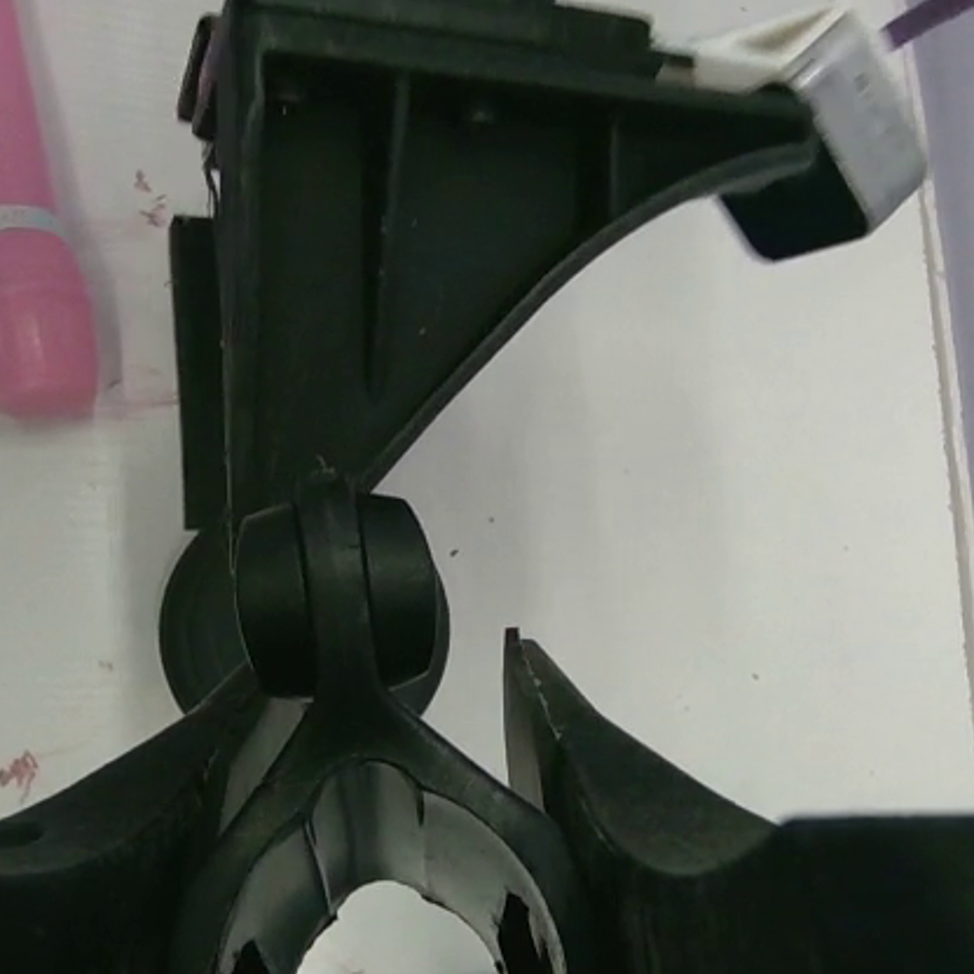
the microphone @ (26,307) less than 0.4 m from the end effector fingertips
[1] Yes
[2] No
1

